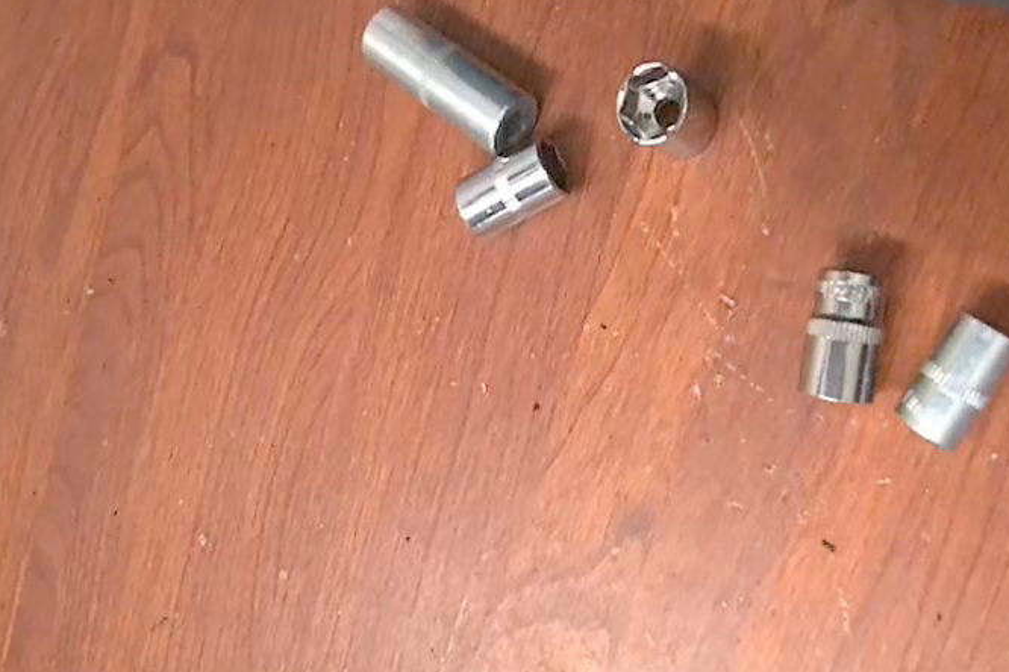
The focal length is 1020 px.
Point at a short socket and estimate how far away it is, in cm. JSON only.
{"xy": [950, 392], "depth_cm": 19.9}
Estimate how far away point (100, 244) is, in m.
0.33
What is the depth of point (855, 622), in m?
0.22
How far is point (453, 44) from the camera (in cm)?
25.6
